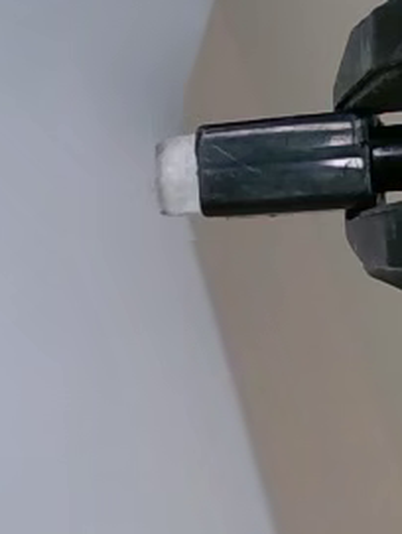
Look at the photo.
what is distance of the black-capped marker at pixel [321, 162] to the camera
104mm.

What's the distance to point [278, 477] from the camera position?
577mm.

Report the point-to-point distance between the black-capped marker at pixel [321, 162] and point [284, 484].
494mm.

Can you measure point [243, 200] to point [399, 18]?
37mm.

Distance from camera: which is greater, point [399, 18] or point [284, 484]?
Point [284, 484].

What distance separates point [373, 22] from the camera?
85mm.

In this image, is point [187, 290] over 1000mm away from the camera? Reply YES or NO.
NO.

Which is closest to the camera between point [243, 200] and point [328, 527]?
Point [243, 200].

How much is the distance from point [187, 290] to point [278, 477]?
236mm.

